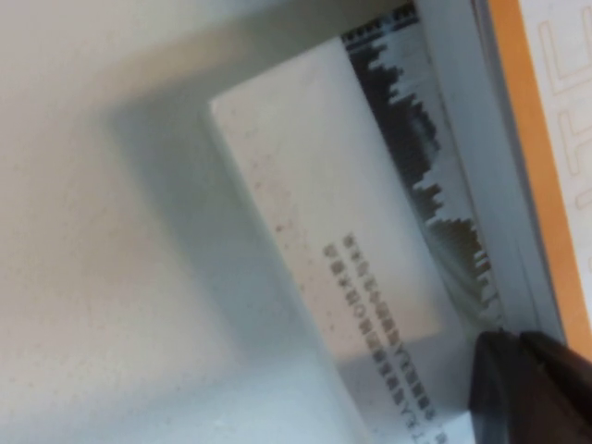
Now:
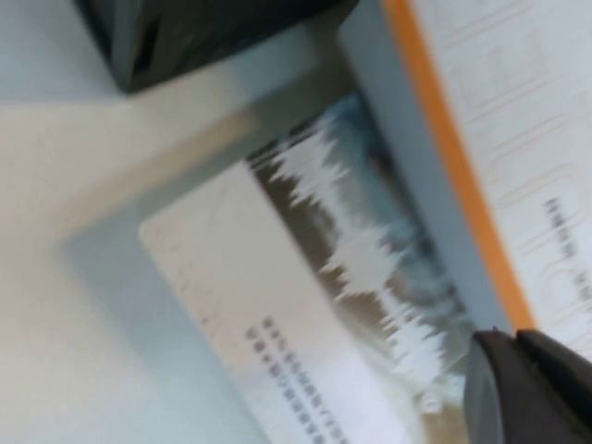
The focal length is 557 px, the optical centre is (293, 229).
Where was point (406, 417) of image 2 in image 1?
hidden
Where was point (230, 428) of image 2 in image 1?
[291, 359]
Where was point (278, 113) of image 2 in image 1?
out of view
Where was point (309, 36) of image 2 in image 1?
out of view
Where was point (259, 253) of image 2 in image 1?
[347, 159]
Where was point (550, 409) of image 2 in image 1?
on the gripper
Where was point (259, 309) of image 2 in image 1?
[341, 225]
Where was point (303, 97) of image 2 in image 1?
out of view
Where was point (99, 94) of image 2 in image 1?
out of view
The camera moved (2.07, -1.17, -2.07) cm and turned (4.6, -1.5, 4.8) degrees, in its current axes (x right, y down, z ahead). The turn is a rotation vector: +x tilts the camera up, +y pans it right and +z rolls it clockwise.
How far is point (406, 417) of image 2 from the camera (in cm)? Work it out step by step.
Match in image 1: hidden, so can't triangulate
Depth by eye ≈ 14.2 cm
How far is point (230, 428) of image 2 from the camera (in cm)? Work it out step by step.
Match in image 1: (291, 359)
Lens distortion: small
With the camera's turn undone = (291, 359) rotated by (-4.6, 1.5, -4.8) degrees = (319, 406)
Disparity in x = 319 - 230 = 89 px
Pixels from centre = 319 - 293 = 26 px
Depth = (focal length × move right - pixels from centre × move ahead) / disparity = (557 × 2.07 - 26 × (-2.07)) / 89 = (1152.99 - (-53.82)) / 89 = 1206.81 / 89 = 13.6 cm
